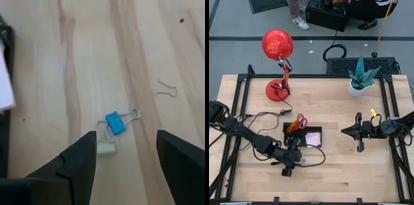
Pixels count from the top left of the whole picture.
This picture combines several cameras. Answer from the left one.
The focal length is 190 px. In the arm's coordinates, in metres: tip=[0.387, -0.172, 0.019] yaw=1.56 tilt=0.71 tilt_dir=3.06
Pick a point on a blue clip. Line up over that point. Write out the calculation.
Blue clip: at (116, 122)
Spot straight below the gripper: (120, 143)
Error right in the image ≈ -0.003 m
Error up in the image ≈ 0.015 m
Image right, in the arm's axes = (cos(yaw), sin(yaw)) = (cos(1.56), sin(1.56)) = (0.011, 1.000)
Image up, in the arm's axes = (-sin(yaw), cos(yaw)) = (-1.000, 0.011)
Move = error right * image right + error up * image up = -0.003 * (0.011, 1.000) + 0.015 * (-1.000, 0.011) = (-0.015, -0.003) m
Target = tip + move = (0.387, -0.172) + (-0.015, -0.003) = (0.372, -0.175) m
Length of the move = sqrt((-0.015)^2 + (-0.003)^2) = 0.015 m
Already lined up (within 0.02 m)? 0.015 < 0.02, so yes
